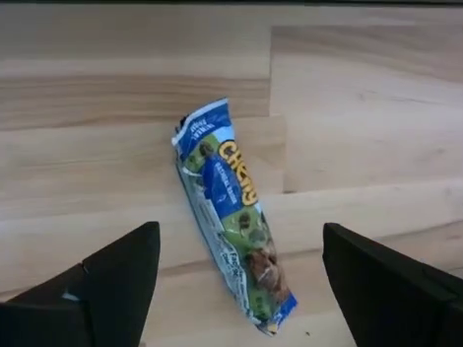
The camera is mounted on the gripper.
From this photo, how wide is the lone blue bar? roughly 3.5 cm
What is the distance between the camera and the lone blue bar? roughly 15.2 cm
